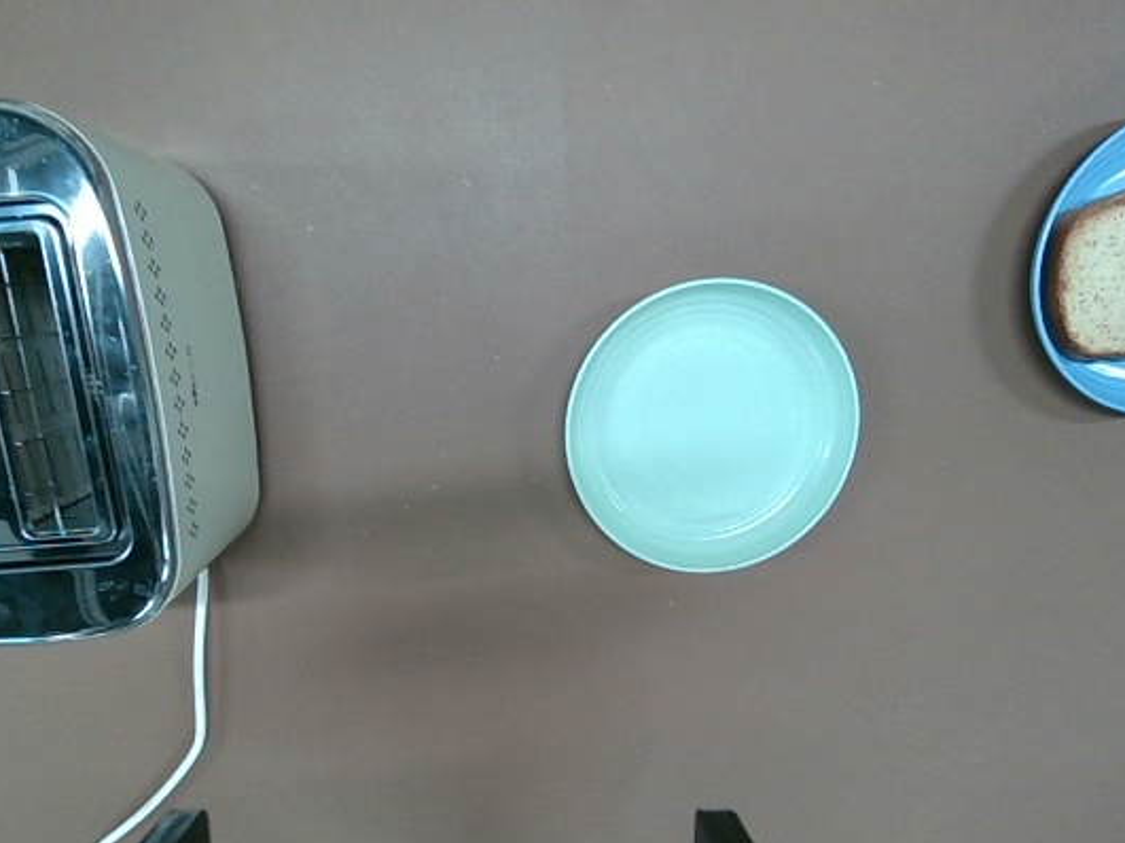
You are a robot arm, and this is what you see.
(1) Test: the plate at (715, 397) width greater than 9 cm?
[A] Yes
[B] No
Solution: A
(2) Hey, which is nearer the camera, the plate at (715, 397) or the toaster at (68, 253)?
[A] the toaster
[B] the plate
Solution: A
